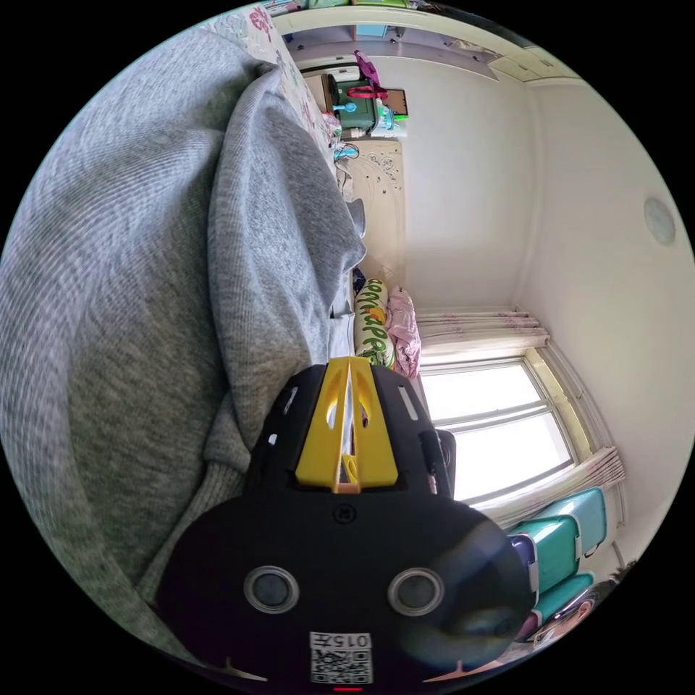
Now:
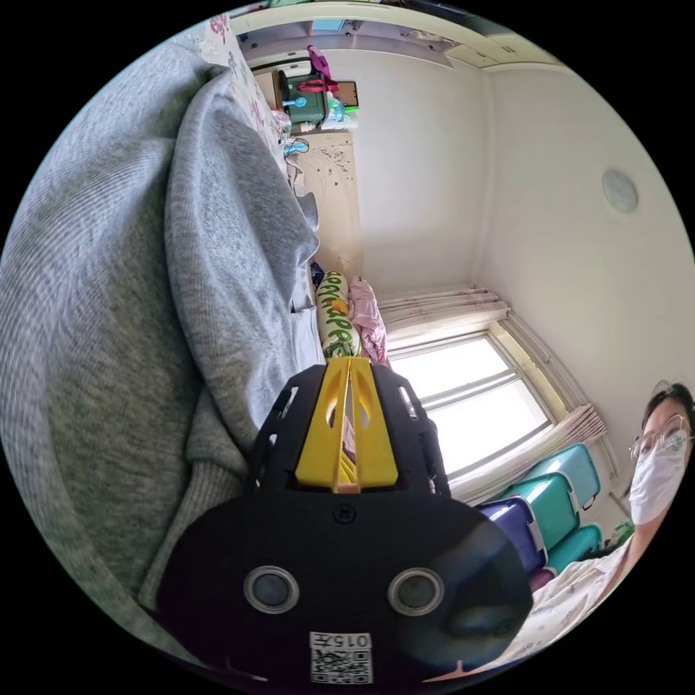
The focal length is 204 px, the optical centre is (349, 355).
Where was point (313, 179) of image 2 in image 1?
[362, 186]
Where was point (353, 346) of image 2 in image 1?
[386, 356]
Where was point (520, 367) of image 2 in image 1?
[551, 399]
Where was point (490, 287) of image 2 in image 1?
[531, 311]
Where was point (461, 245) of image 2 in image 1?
[505, 265]
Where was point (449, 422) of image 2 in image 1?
[473, 447]
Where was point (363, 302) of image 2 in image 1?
[401, 314]
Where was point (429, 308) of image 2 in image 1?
[467, 327]
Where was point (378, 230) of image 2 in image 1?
[424, 242]
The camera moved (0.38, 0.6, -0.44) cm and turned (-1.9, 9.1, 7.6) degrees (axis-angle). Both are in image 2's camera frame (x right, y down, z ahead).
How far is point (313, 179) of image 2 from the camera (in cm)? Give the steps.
In image 1: (362, 186)
Lens distortion: too large to triangulate
Estimated depth ≈ 155.9 cm
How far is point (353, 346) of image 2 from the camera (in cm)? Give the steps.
In image 1: (386, 356)
Lens distortion: small
With the camera's turn undone = (386, 356) rotated by (1.9, -9.1, -7.6) degrees = (353, 347)
Disparity in y = 347 - 346 = 1 px, too small to triangulate
Estimated depth ≈ 160.7 cm
